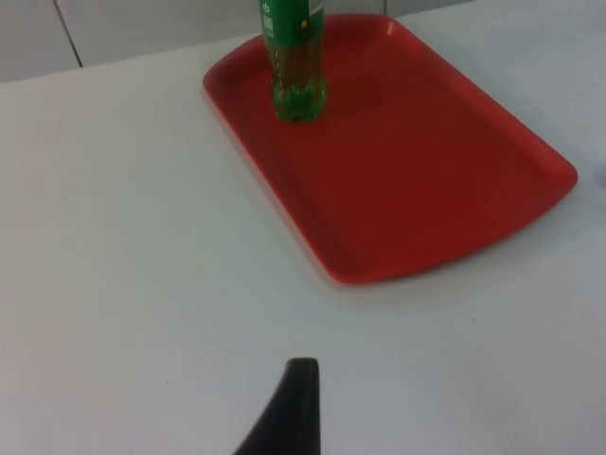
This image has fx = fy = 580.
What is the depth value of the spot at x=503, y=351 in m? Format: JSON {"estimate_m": 0.44}
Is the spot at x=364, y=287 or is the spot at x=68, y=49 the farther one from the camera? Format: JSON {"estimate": "spot at x=68, y=49"}
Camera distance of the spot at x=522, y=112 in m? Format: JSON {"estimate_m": 0.62}
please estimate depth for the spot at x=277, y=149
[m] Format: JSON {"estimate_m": 0.60}
